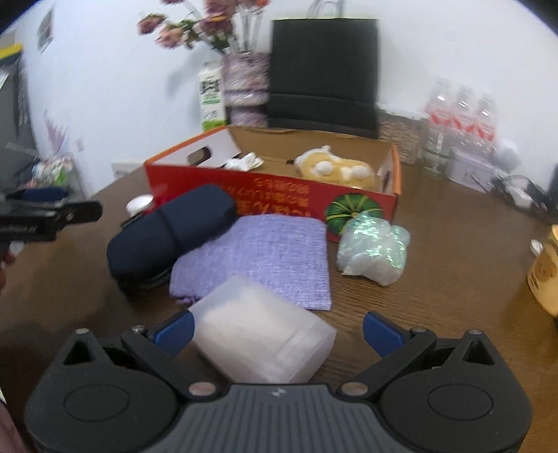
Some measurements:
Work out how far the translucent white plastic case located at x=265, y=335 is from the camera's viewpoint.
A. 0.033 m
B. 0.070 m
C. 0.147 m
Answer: C
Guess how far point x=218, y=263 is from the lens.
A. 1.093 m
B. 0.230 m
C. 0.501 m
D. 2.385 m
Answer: B
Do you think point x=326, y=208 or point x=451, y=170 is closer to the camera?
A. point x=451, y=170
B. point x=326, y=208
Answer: B
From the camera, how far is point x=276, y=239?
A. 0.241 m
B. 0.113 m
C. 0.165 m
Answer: A
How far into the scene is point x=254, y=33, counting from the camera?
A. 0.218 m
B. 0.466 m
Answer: B
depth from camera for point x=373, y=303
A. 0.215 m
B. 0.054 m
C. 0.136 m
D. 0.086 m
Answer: A
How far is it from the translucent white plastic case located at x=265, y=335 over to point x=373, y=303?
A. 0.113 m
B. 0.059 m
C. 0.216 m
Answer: A
